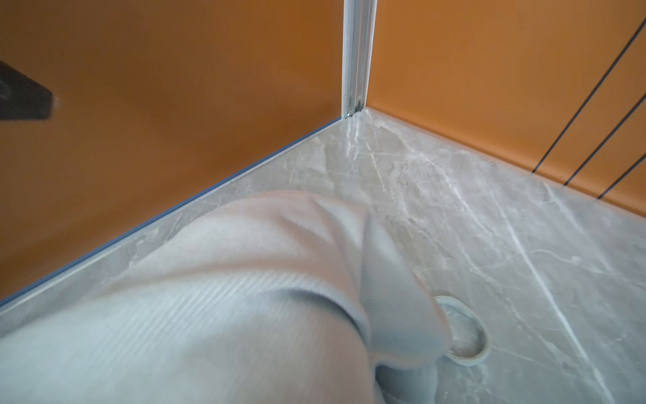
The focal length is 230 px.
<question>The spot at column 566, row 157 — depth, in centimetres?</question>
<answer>30.9</answer>
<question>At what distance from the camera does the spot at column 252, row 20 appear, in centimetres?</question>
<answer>31.8</answer>
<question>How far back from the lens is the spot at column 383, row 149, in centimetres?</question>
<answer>36.8</answer>
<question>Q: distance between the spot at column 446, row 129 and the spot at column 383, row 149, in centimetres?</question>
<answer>14.3</answer>
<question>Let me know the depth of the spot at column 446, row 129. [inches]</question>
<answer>16.2</answer>
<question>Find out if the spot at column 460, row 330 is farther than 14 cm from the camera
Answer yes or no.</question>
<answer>yes</answer>
